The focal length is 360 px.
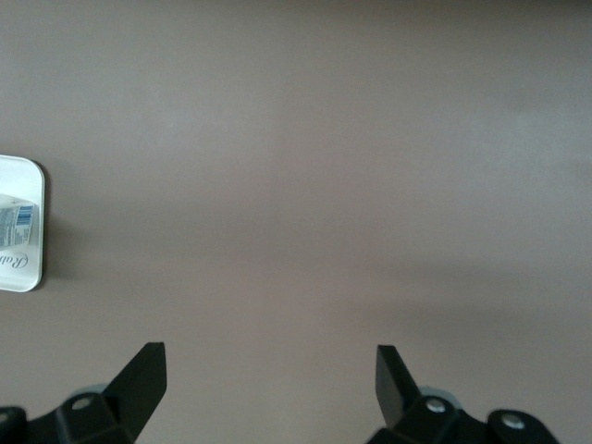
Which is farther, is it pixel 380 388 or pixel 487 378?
pixel 487 378

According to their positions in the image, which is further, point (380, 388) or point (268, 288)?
point (268, 288)

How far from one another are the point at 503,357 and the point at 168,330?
1.803 ft

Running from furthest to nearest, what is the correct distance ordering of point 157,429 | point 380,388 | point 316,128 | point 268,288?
point 157,429 > point 268,288 > point 316,128 > point 380,388

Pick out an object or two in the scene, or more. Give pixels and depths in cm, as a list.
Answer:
- milk (16, 222): 55.1 cm

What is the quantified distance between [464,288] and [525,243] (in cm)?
11.4

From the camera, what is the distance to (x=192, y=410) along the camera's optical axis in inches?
24.11

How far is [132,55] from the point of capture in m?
0.539

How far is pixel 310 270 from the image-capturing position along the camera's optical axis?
57.0 centimetres

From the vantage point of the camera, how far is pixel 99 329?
0.601m

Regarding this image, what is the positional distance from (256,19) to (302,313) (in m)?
0.454

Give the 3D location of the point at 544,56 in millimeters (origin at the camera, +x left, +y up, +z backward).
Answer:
(-356, 241, -512)

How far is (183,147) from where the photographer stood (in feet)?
1.817

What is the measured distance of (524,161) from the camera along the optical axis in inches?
20.97

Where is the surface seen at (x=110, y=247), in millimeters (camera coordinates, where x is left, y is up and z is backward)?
(306, -39, -581)

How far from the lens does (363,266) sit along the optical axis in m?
0.565

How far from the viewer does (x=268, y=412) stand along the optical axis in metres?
0.606

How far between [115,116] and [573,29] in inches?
27.04
